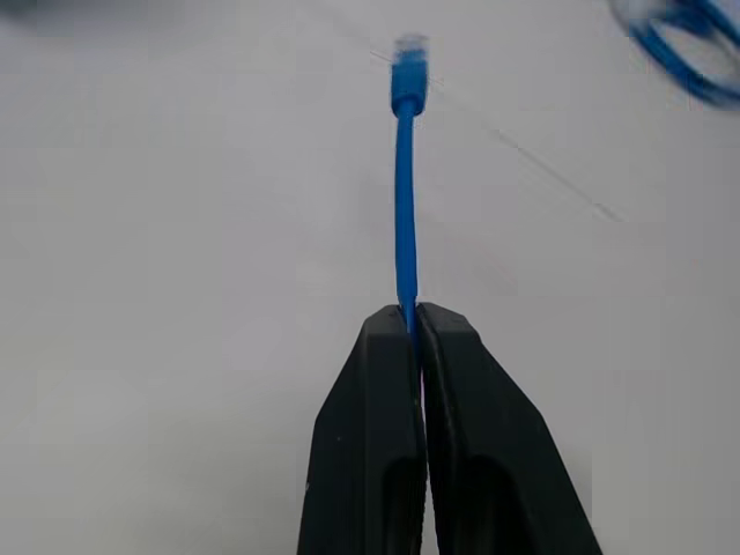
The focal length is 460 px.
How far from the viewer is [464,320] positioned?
0.083 meters

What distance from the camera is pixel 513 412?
0.216ft

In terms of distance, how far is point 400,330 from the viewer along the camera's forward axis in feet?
0.263

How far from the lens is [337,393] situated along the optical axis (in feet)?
0.230

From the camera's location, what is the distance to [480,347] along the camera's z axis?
7.5 cm

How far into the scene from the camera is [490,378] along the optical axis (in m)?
0.070

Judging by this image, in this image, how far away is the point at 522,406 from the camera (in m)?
0.067

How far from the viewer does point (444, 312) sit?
0.286 feet
